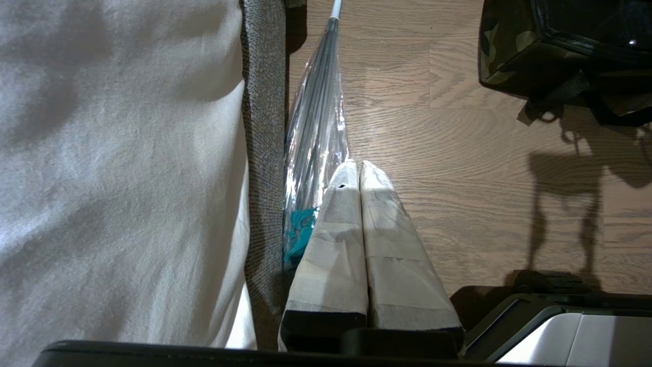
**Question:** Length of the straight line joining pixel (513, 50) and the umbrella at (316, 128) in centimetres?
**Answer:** 33.1

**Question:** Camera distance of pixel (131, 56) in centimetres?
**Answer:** 13.9

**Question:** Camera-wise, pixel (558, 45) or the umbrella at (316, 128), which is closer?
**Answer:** pixel (558, 45)

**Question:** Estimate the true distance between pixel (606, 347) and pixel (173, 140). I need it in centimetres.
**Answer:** 44.1

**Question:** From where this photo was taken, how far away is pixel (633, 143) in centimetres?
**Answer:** 59.1

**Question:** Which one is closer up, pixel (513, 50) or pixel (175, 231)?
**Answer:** pixel (175, 231)

